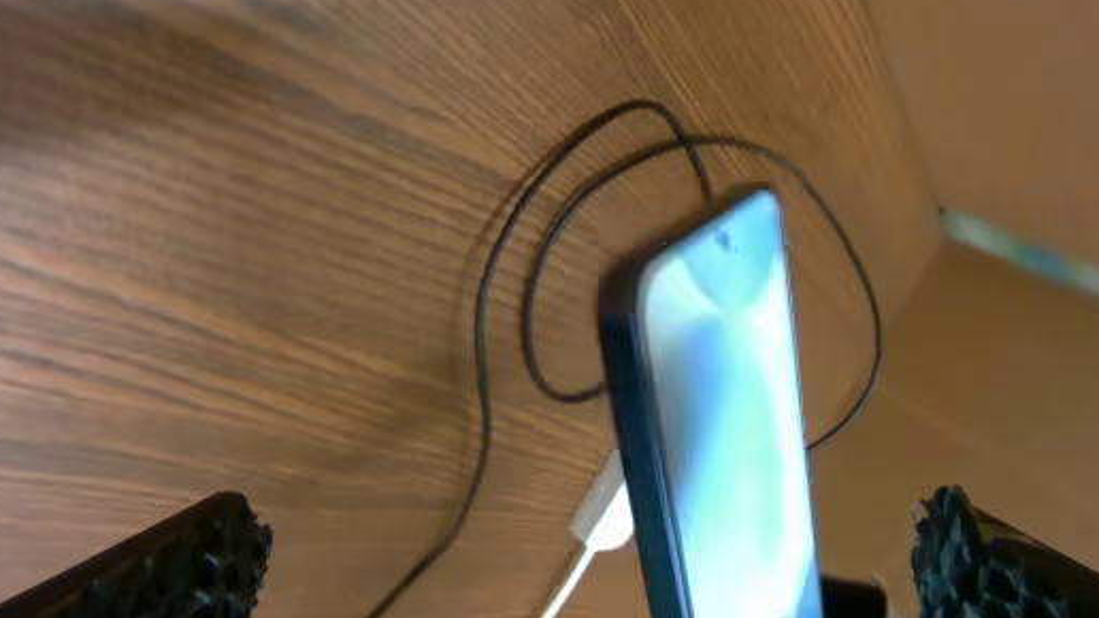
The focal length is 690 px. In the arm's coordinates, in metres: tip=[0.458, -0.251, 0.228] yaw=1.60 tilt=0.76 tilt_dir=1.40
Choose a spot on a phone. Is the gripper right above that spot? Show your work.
Phone: pixel (695, 295)
Where the gripper would land: (137, 104)
Offset right in the image: about 0.036 m
Offset up in the image: about 0.015 m (as if seen from straight overhead; perspective puts the point's pixel below the landing spot)
Image right, in the arm's axes = (cos(yaw), sin(yaw)) = (cos(1.60), sin(1.60)) = (-0.029, 1.000)
Image up, in the arm's axes = (-sin(yaw), cos(yaw)) = (-1.000, -0.029)
Move = offset right * image right + offset up * image up = 0.036 * (-0.029, 1.000) + 0.015 * (-1.000, -0.029) = (-0.016, 0.036) m
Goal = tip + move = (0.458, -0.251) + (-0.016, 0.036) = (0.442, -0.215) m
Distance to move = sqrt((-0.016)^2 + 0.036^2) = 0.039 m
Lined up (within 0.02 m)? 0.039 >= 0.02, so no
